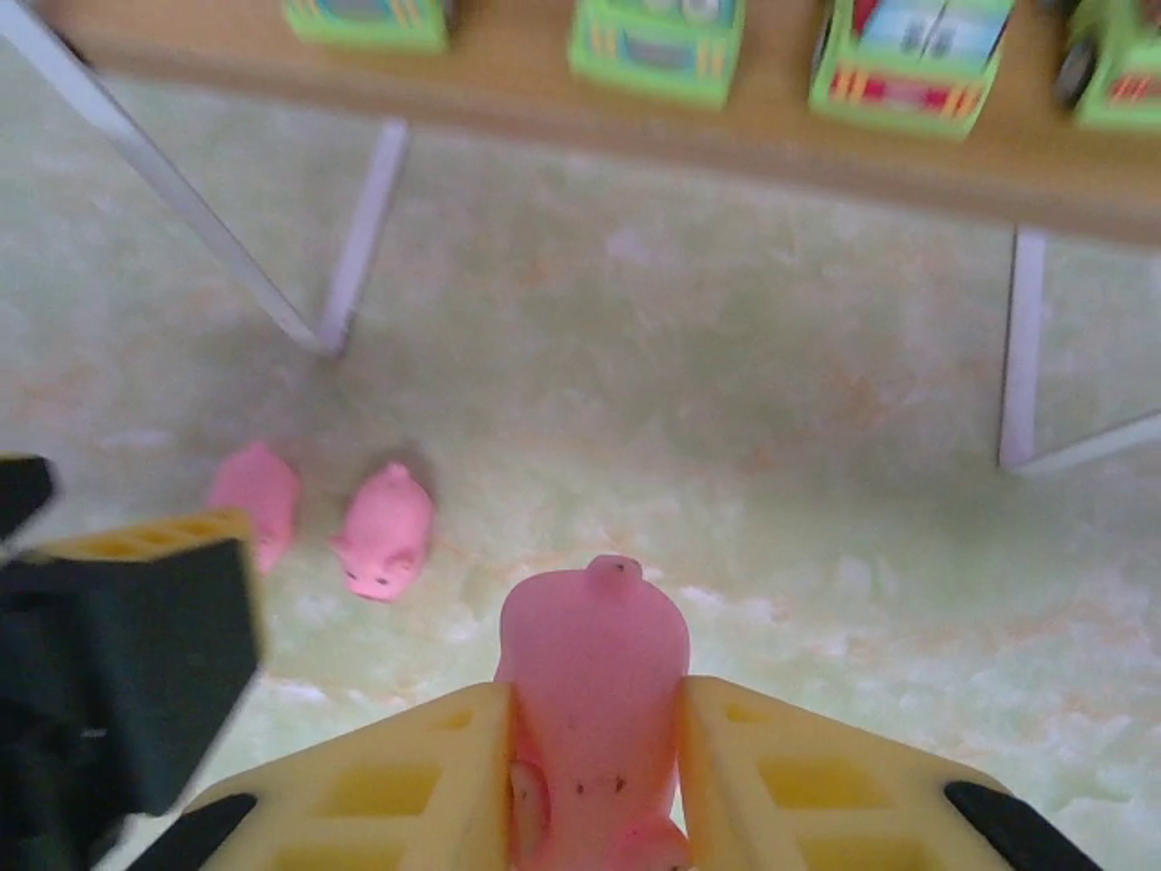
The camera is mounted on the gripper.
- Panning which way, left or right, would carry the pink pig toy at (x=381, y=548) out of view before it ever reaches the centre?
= right
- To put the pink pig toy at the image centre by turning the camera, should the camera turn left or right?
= left
